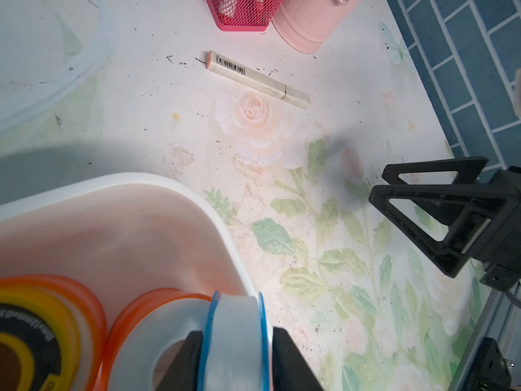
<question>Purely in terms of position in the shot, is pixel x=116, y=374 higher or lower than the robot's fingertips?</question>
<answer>In the shot, pixel x=116, y=374 appears lower than the robot's fingertips.</answer>
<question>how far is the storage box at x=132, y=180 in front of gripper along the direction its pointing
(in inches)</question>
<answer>1.7 in from the fingertips.</answer>
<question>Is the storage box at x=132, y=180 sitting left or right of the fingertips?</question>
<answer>I'm going with left.</answer>
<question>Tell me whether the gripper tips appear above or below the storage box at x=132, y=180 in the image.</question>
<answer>The gripper tips appear below the storage box at x=132, y=180 in the image.</answer>
